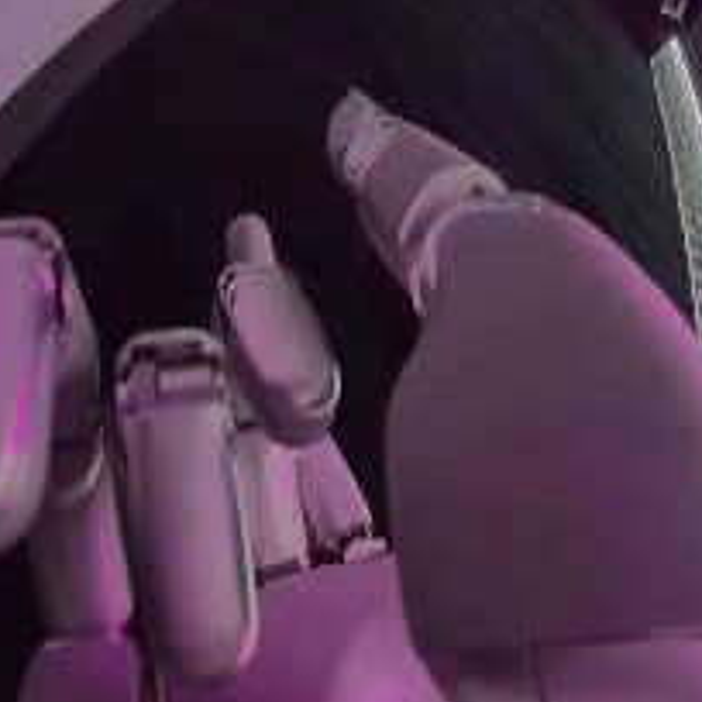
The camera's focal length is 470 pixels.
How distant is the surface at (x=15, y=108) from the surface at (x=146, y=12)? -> Between the surface at (x=146, y=12) and the surface at (x=15, y=108), the distance is 13.3 centimetres.
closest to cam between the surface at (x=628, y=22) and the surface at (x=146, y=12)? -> Between the surface at (x=146, y=12) and the surface at (x=628, y=22), the nearer to the camera turns out to be the surface at (x=146, y=12).
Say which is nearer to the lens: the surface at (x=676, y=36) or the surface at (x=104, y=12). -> Checking the surface at (x=676, y=36) against the surface at (x=104, y=12), the one with less depth is the surface at (x=104, y=12).
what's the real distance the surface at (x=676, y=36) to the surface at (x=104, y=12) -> Straight-line distance, the surface at (x=676, y=36) to the surface at (x=104, y=12): 323.7 centimetres.
